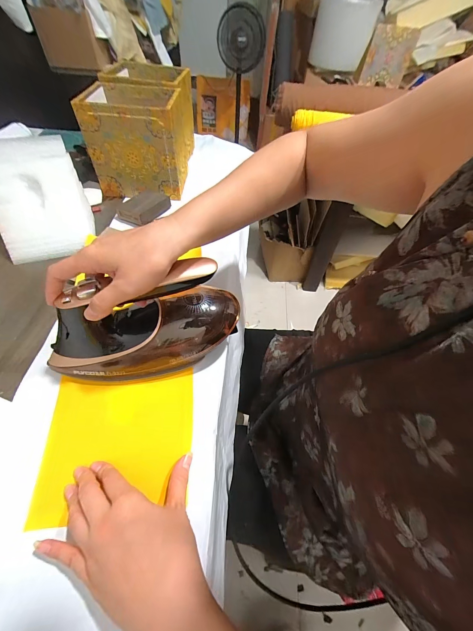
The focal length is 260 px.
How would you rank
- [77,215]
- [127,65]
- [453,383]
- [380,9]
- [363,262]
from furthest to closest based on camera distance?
[380,9], [363,262], [127,65], [77,215], [453,383]

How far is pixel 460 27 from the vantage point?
1.617 m

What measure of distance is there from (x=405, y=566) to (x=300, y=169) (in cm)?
37.0

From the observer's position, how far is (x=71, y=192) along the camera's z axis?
493mm

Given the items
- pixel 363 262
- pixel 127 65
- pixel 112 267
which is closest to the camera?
pixel 112 267

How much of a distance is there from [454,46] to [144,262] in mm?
2660

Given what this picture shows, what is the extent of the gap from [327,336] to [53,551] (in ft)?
1.031

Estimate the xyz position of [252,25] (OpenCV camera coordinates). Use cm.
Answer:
(11.9, -215.0, 194.3)

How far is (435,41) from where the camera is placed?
1613 mm

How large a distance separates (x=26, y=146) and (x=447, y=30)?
8.147ft

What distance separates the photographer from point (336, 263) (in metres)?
1.442

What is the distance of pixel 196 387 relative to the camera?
0.359m

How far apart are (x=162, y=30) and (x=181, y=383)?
1.709 meters

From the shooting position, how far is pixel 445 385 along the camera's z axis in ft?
0.485

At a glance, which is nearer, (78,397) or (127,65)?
(78,397)

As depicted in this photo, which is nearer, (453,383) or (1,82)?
(453,383)

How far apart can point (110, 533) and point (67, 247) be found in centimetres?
46.9

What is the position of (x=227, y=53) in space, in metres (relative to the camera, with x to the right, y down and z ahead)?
(-0.063, -1.795, 1.795)

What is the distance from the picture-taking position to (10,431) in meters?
0.315

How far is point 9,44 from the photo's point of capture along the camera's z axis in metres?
0.833

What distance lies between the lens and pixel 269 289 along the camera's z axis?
144.2cm

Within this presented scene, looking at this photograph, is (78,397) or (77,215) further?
(77,215)

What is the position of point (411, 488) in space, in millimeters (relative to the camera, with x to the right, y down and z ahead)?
(116, 115, 174)
